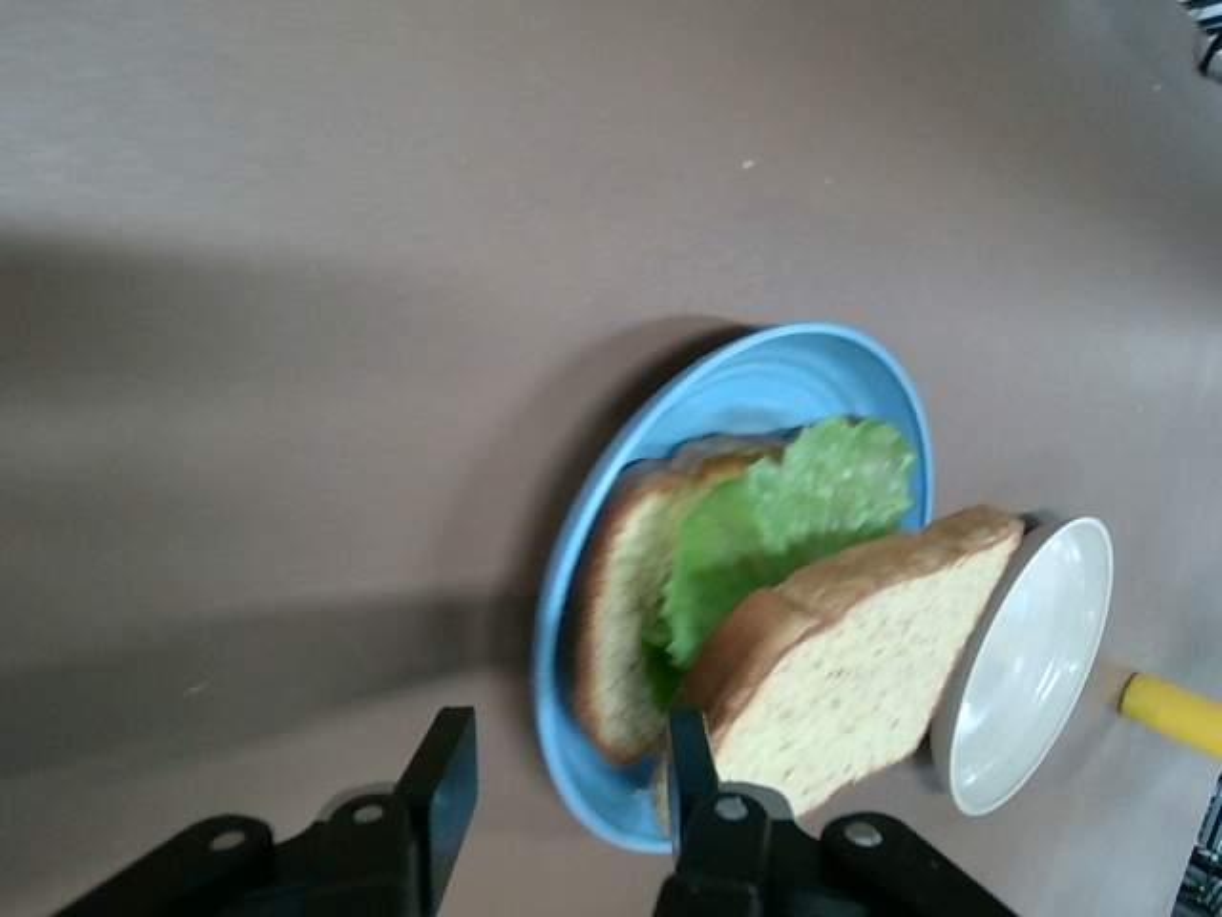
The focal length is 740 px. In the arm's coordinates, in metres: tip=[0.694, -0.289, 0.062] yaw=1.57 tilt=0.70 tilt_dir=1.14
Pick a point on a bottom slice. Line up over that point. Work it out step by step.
Bottom slice: at (621, 614)
Going straight down, the gripper lands at: (442, 620)
Offset right in the image ≈ 0.046 m
Offset up in the image ≈ -0.003 m
Image right, in the arm's axes = (cos(yaw), sin(yaw)) = (cos(1.57), sin(1.57)) = (0.001, 1.000)
Image up, in the arm's axes = (-sin(yaw), cos(yaw)) = (-1.000, 0.001)
Move = offset right × image right + offset up × image up = 0.046 × (0.001, 1.000) + (-0.003) × (-1.000, 0.001) = (0.003, 0.046) m
New position = tip + move = (0.694, -0.289) + (0.003, 0.046) = (0.697, -0.243) m
Distance to move = √(0.003² + 0.046²) = 0.046 m
Lined up before moving (within 0.02 m)? 0.046 ≥ 0.02, so no
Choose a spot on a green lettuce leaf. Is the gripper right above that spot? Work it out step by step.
Green lettuce leaf: at (783, 528)
Going straight down, the gripper lands at: (442, 620)
Offset right in the image ≈ 0.101 m
Offset up in the image ≈ 0.014 m
Image right, in the arm's axes = (cos(yaw), sin(yaw)) = (cos(1.57), sin(1.57)) = (0.001, 1.000)
Image up, in the arm's axes = (-sin(yaw), cos(yaw)) = (-1.000, 0.001)
Move = offset right × image right + offset up × image up = 0.101 × (0.001, 1.000) + 0.014 × (-1.000, 0.001) = (-0.014, 0.101) m
New position = tip + move = (0.694, -0.289) + (-0.014, 0.101) = (0.680, -0.188) m
Distance to move = √((-0.014)² + 0.101²) = 0.102 m
Lined up (within 0.02 m)? 0.102 ≥ 0.02, so no
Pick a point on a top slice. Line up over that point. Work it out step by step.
Top slice: at (860, 660)
Going straight down, the gripper lands at: (442, 620)
Offset right in the image ≈ 0.105 m
Offset up in the image ≈ -0.022 m
Image right, in the arm's axes = (cos(yaw), sin(yaw)) = (cos(1.57), sin(1.57)) = (0.001, 1.000)
Image up, in the arm's axes = (-sin(yaw), cos(yaw)) = (-1.000, 0.001)
Move = offset right × image right + offset up × image up = 0.105 × (0.001, 1.000) + (-0.022) × (-1.000, 0.001) = (0.022, 0.105) m
New position = tip + move = (0.694, -0.289) + (0.022, 0.105) = (0.716, -0.184) m
Distance to move = √(0.022² + 0.105²) = 0.107 m
Lined up before moving (within 0.02 m)? 0.107 ≥ 0.02, so no
